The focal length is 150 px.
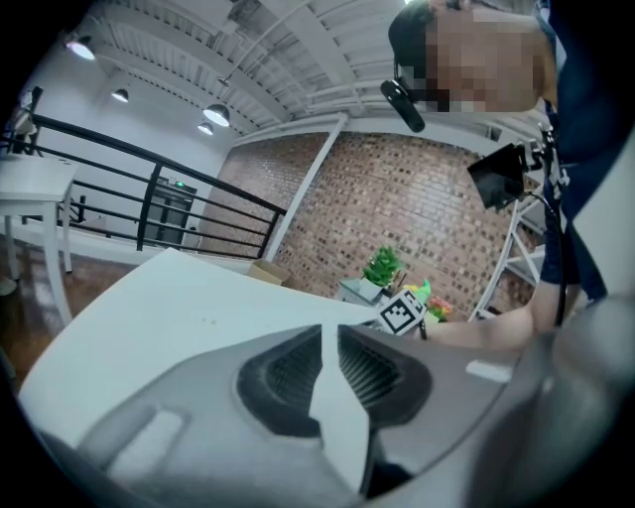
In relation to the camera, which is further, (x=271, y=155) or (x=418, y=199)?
(x=271, y=155)

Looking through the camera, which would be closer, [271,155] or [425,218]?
[425,218]

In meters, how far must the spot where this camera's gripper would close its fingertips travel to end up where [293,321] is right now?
0.258

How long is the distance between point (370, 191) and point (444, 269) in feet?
3.187

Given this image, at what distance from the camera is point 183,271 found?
0.892 feet

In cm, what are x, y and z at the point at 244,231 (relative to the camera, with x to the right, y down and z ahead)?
(-140.1, -30.2, 253.8)

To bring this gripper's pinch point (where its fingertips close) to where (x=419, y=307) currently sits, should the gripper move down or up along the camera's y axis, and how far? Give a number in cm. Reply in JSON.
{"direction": "down", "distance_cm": 6.4}

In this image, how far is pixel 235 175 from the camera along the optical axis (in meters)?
3.340

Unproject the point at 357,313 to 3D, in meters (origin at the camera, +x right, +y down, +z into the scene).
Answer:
(0.136, 0.245, 0.527)

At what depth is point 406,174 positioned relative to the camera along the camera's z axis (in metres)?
1.226

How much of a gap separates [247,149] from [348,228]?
3813 millimetres

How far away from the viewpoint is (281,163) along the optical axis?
2292 mm

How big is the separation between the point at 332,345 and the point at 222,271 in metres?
0.348

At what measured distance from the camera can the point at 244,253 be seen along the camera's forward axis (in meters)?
2.446

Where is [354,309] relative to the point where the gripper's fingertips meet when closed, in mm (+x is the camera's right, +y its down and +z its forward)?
(123, 187, 445)

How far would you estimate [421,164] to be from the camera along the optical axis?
45.30 inches

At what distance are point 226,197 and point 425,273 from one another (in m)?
4.285

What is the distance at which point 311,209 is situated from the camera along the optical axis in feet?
5.803

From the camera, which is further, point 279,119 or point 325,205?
point 279,119

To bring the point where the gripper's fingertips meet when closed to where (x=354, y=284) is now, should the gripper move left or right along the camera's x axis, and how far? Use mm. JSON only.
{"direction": "right", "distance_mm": 181}

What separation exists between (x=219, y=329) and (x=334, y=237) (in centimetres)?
139.2

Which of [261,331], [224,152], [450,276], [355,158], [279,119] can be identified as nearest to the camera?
[261,331]

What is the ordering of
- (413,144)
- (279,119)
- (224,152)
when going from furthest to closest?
(224,152)
(279,119)
(413,144)

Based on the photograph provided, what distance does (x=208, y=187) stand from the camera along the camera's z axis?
425.0 centimetres

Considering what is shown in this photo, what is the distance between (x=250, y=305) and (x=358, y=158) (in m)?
1.778

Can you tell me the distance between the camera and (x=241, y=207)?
2776 mm

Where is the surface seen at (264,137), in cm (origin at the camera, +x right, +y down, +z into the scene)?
(-133.8, -260.5, 290.5)
